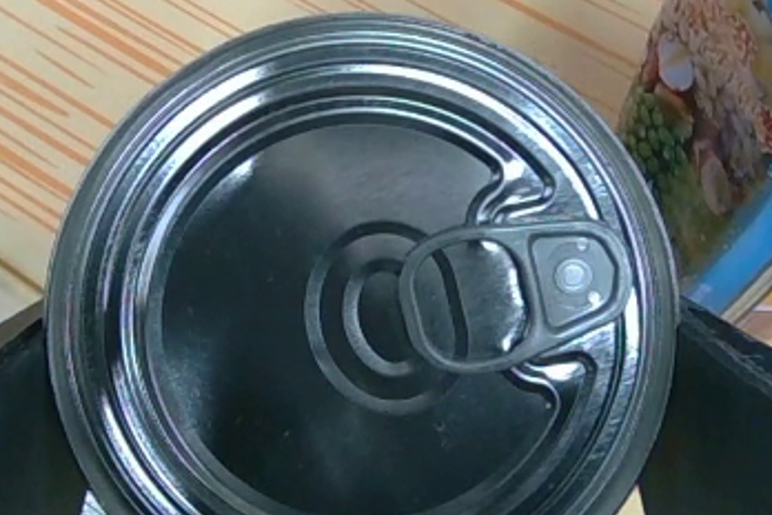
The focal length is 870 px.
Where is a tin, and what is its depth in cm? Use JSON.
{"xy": [364, 289], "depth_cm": 10.9}
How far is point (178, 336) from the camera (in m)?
0.108
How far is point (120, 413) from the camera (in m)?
0.090
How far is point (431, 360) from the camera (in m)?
0.104
